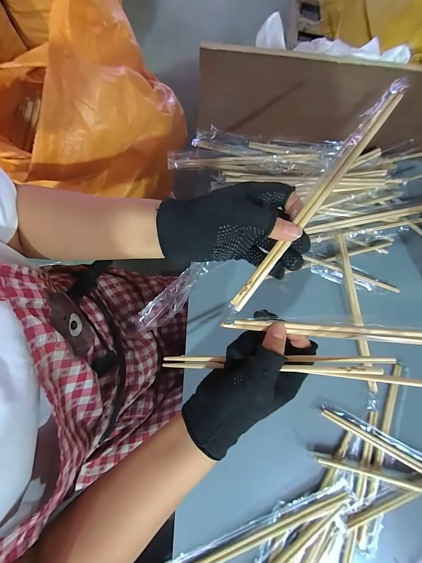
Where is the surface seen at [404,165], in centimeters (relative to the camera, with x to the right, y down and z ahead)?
(35.0, -21.1, 44.1)

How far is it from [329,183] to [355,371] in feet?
0.554

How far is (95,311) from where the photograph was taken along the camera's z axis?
394 mm

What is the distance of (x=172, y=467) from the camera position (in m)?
0.226

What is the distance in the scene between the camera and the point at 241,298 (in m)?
0.249

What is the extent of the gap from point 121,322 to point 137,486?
0.255m

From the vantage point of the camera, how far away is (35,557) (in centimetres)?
21.4

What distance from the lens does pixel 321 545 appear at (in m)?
0.316

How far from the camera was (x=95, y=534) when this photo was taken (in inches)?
8.34

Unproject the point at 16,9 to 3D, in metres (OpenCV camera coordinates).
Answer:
(-0.574, -0.807, 0.720)

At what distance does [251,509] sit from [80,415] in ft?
0.847

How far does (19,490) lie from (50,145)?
15.84 inches

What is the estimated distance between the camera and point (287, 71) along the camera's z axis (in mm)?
299

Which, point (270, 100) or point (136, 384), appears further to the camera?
point (136, 384)

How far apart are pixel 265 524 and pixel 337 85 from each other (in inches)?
22.96

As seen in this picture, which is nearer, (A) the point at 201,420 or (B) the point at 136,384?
(A) the point at 201,420

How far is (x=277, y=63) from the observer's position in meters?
0.291

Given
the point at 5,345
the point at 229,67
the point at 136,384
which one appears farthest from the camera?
the point at 136,384

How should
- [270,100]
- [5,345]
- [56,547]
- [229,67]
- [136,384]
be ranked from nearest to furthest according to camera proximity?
[5,345], [56,547], [229,67], [270,100], [136,384]

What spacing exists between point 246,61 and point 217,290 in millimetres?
303

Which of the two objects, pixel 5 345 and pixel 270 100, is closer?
pixel 5 345

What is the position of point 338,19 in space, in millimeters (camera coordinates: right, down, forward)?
(491, -1010, 935)

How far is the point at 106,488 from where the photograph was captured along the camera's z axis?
0.239 m
